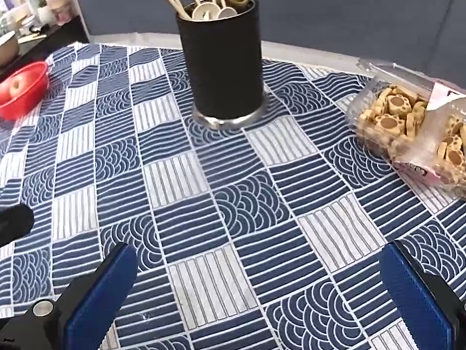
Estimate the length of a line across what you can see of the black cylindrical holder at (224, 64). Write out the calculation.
Actual size ≈ 9.8 cm
Edges: (186, 65), (261, 59)
Apparent size = sqrt((261 - 186)^2 + (65 - 59)^2) = 75 px
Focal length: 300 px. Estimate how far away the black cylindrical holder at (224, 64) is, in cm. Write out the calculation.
Distance from the camera = focal length * actual size / apparent size = 300 * 9.8 / 75 = 39.2 cm
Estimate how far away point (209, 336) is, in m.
0.24
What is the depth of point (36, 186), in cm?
37.9
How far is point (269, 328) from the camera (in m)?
0.24
